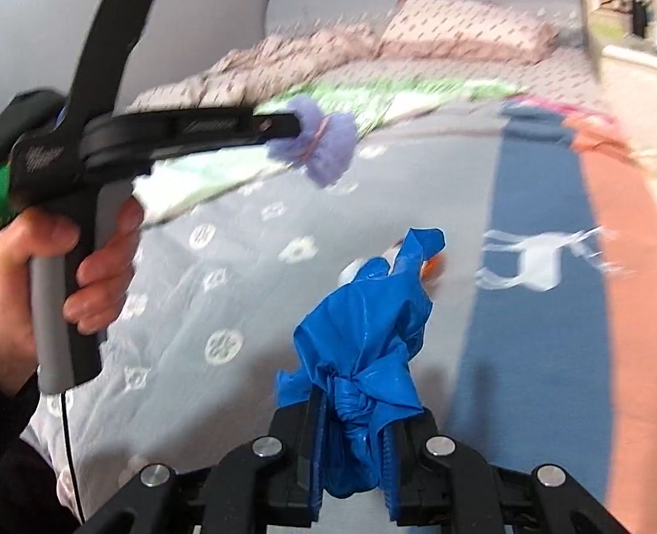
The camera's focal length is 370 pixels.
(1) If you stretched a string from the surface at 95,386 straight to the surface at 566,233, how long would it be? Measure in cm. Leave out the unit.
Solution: 54.8
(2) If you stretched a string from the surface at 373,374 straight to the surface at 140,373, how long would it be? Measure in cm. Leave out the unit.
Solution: 33.6
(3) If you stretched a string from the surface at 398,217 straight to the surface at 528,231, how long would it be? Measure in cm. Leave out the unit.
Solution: 16.2
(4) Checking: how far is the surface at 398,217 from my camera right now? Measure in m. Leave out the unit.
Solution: 0.447
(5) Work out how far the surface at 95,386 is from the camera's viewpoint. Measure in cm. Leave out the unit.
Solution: 33.9
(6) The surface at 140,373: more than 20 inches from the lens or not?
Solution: nope
